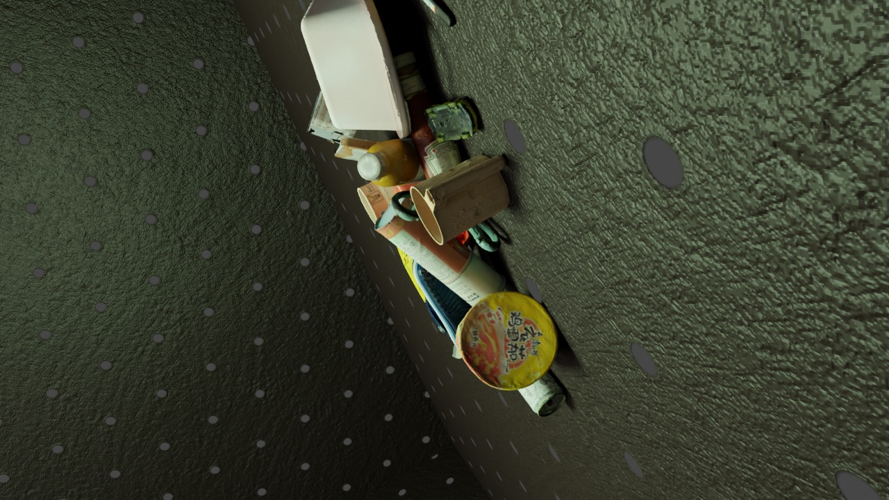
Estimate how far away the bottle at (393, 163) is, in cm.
92.9
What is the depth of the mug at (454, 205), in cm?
80.4
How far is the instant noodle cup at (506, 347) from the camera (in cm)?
94.3
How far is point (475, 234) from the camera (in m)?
0.903
